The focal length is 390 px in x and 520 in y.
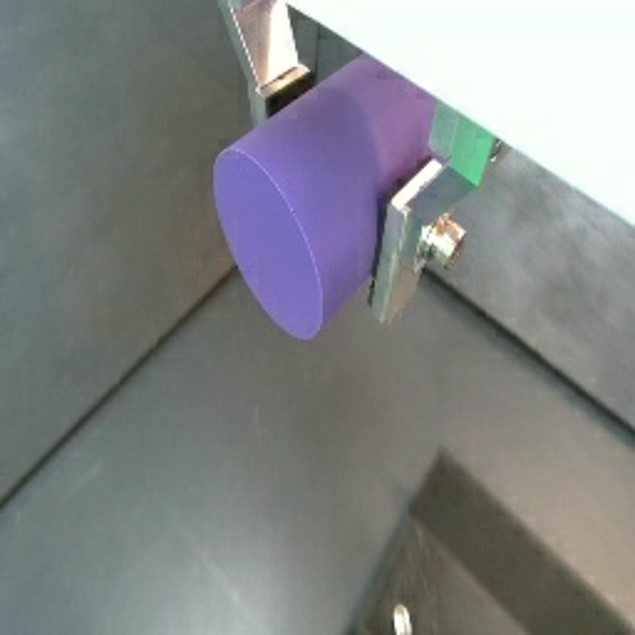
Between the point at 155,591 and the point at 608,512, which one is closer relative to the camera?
the point at 155,591

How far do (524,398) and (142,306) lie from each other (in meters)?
0.305

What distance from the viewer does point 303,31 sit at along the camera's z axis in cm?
37.4

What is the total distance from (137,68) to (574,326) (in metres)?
0.366

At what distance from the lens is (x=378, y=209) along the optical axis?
0.121 m

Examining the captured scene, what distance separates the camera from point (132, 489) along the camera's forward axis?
26.5cm

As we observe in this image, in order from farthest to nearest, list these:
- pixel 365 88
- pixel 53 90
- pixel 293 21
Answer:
pixel 293 21 → pixel 53 90 → pixel 365 88

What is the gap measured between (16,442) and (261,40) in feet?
0.835

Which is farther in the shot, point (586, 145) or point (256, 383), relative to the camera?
point (256, 383)

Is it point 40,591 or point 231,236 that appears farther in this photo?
point 40,591

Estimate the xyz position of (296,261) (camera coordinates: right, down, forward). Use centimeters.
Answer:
(-0.4, -1.3, 11.7)

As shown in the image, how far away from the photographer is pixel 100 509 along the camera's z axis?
0.259m

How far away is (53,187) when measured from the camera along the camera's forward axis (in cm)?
26.1

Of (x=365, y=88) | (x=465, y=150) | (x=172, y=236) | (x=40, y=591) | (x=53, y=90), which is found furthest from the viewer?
(x=172, y=236)

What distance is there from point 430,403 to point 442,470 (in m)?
0.062

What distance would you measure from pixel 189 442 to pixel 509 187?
0.294 metres

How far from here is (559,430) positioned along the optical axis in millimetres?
296

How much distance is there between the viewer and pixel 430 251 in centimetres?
11.3

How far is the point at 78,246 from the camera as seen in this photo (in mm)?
271

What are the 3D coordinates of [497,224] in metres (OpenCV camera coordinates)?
(0.156, -0.060, 0.322)

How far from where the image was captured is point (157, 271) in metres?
0.304

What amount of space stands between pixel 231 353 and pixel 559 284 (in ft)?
0.865

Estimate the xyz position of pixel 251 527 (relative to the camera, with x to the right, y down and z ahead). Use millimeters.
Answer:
(-39, 103, 258)
